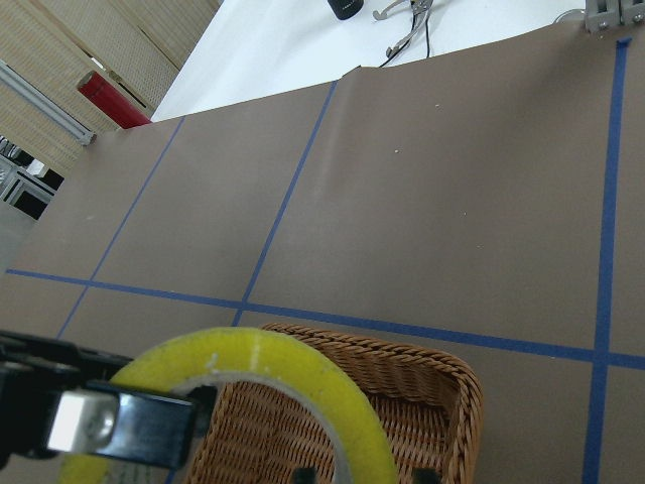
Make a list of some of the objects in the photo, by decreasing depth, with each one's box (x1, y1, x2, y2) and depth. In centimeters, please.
1. red cylinder: [77, 72, 151, 128]; 113.3 cm
2. gray metal bracket: [0, 59, 94, 145]; 105.9 cm
3. brown wicker basket: [184, 324, 482, 484]; 39.9 cm

